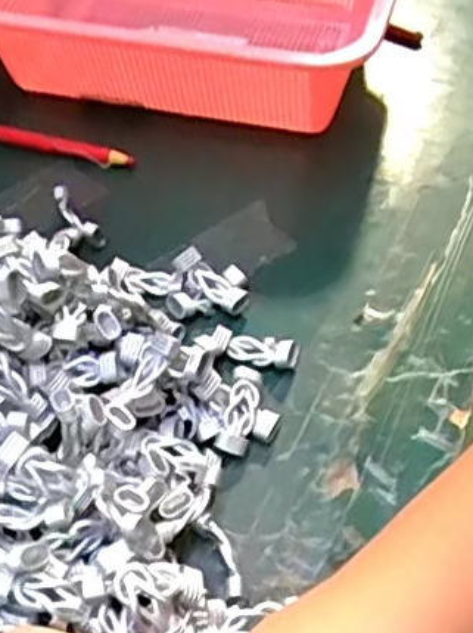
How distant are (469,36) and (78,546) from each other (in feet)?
1.495

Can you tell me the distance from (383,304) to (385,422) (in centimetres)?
7.5

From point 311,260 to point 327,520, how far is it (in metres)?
0.161

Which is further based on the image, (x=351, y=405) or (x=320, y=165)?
(x=320, y=165)

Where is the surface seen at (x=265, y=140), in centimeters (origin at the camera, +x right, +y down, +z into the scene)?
(1.9, -11.0, 53.6)

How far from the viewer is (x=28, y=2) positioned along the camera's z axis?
582mm

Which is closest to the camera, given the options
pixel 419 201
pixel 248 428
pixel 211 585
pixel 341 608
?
pixel 341 608

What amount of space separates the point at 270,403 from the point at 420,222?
0.492 feet

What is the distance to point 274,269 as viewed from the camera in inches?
18.44

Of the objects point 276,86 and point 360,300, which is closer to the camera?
point 360,300

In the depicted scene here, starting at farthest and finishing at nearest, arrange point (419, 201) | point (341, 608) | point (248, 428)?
1. point (419, 201)
2. point (248, 428)
3. point (341, 608)

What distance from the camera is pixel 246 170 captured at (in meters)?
0.526

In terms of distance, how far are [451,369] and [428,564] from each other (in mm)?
163

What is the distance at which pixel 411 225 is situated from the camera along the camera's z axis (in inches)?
18.95

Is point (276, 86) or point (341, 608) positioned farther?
point (276, 86)

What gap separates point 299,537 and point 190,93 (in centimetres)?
29.6

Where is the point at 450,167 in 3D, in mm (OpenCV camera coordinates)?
(131, -91, 517)

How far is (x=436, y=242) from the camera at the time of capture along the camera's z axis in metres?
0.471

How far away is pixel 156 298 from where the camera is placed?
449 millimetres

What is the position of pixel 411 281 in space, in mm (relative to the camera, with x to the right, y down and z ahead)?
(95, -19, 457)

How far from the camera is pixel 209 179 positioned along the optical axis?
0.524 m

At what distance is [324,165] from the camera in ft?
1.702

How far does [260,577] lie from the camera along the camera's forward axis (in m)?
0.353
